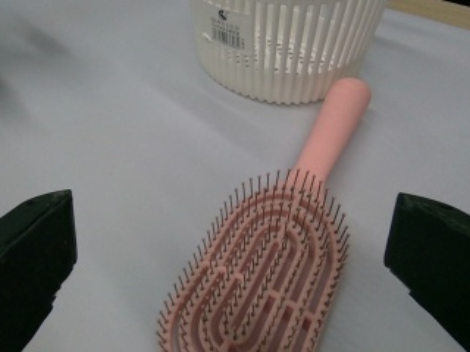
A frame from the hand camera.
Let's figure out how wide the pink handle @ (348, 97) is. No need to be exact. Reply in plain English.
Probably around 1 inch.
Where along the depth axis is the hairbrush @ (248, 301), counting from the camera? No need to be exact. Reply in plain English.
Its depth is about 6 inches.
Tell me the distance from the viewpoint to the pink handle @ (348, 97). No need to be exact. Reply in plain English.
Somewhere near 9 inches.
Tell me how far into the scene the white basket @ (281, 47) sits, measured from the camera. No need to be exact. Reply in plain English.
Estimated at 9 inches.
